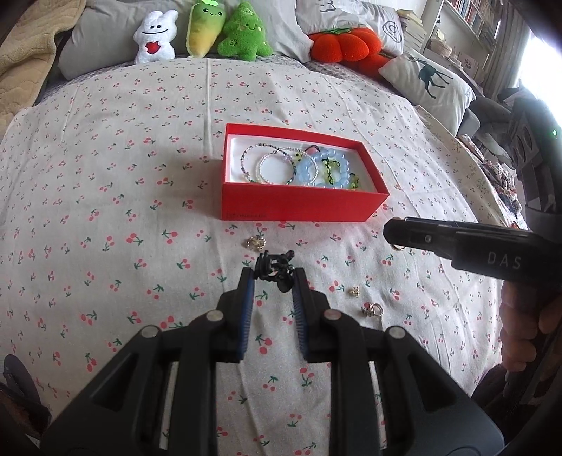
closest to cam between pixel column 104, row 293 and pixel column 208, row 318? Pixel column 208, row 318 is nearer the lens.
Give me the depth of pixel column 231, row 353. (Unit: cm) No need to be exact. Looks like 6 cm.
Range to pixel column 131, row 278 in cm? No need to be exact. It's about 15 cm away.
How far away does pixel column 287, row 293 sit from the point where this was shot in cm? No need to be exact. About 19 cm.
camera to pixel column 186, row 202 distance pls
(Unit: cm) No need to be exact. Depth: 21 cm.
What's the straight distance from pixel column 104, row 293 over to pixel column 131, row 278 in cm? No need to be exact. I get 3 cm.
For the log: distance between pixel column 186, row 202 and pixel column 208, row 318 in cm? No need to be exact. About 16 cm apart.
